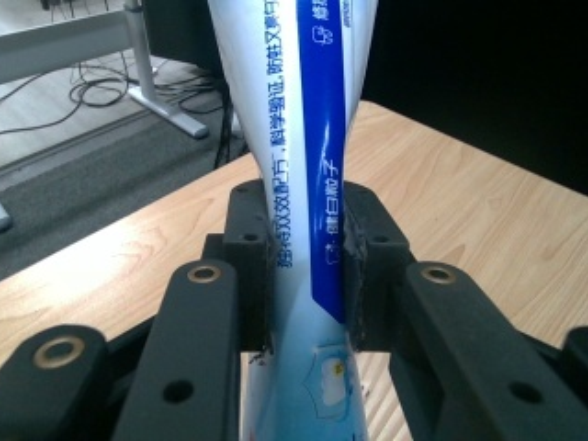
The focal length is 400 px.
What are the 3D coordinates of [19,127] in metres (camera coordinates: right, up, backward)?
(-1.057, 0.357, -1.474)

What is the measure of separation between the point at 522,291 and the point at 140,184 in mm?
1211

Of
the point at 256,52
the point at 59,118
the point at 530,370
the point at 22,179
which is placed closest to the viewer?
the point at 530,370

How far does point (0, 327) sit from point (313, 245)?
26.2cm

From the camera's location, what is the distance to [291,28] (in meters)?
0.085

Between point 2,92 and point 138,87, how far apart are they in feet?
1.905

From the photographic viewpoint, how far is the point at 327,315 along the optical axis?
0.087m

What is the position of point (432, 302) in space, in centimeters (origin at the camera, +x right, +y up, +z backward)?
(2.4, -1.4, -6.9)

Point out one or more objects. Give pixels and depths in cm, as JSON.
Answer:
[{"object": "tube", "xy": [316, 184], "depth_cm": 8.7}]

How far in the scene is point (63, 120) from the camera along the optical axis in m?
1.530

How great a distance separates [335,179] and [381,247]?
19mm

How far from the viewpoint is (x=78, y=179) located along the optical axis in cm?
128.7

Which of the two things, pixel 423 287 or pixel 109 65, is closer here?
pixel 423 287

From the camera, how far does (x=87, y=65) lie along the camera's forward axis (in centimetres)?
188.0

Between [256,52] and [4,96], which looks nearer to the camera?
[256,52]

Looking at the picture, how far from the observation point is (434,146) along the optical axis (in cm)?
44.5

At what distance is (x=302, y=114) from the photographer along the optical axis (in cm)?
8.5

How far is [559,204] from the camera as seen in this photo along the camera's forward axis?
1.260 feet
